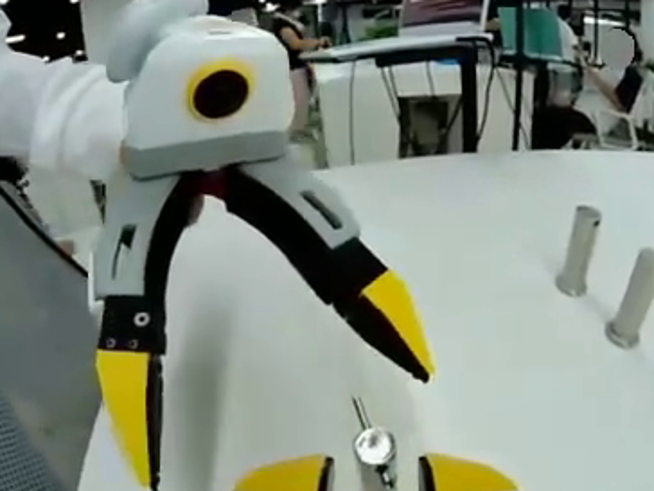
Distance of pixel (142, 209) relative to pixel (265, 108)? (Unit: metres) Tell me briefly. They're about 0.067 m apart.
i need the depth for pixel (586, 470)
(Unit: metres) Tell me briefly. Maybe 0.125 m.
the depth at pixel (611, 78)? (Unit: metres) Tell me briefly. About 1.654 m from the camera.
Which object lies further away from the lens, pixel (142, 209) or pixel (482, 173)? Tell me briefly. Farther: pixel (482, 173)
